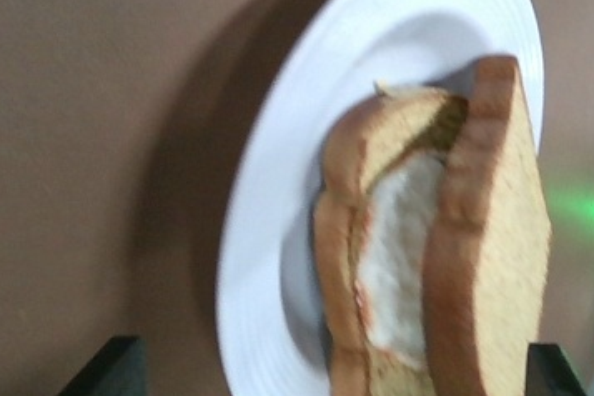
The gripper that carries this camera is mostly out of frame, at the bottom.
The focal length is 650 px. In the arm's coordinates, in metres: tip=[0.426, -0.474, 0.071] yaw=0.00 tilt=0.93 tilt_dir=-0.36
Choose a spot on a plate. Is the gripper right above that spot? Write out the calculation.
Plate: at (406, 25)
Going straight down, the gripper lands at: (216, 307)
Offset right in the image ~ 0.107 m
Offset up in the image ~ 0.065 m
Image right, in the arm's axes = (cos(yaw), sin(yaw)) = (cos(0.00), sin(0.00)) = (1.000, 0.000)
Image up, in the arm's axes = (-sin(yaw), cos(yaw)) = (0.000, 1.000)
Move = offset right * image right + offset up * image up = 0.107 * (1.000, 0.000) + 0.065 * (0.000, 1.000) = (0.107, 0.065) m
Goal = tip + move = (0.426, -0.474) + (0.107, 0.065) = (0.533, -0.409) m
Length of the move = sqrt(0.107**2 + 0.065**2) = 0.125 m
Lined up (within 0.02 m)? 0.125 >= 0.02, so no
